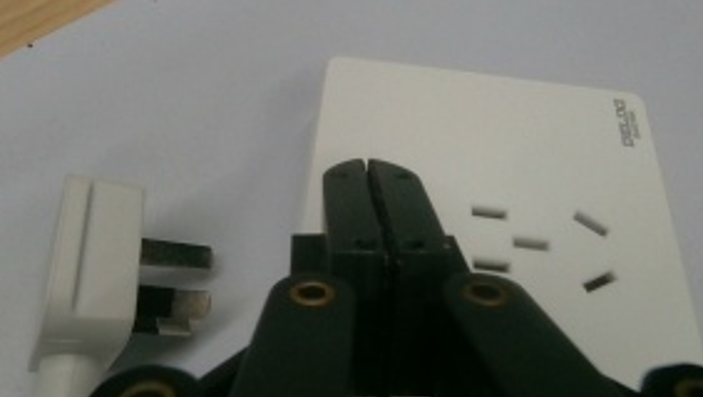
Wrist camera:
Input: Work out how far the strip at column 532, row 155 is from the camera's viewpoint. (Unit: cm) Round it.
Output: Maybe 13 cm.
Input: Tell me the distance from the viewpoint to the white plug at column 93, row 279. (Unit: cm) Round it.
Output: I'd say 10 cm.
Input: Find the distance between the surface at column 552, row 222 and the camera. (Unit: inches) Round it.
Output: About 5 in from the camera.
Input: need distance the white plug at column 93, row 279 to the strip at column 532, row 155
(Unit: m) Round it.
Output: About 0.10 m.
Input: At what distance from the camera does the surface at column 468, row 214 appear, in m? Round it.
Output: That's 0.12 m.
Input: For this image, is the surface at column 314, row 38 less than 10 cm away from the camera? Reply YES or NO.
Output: NO
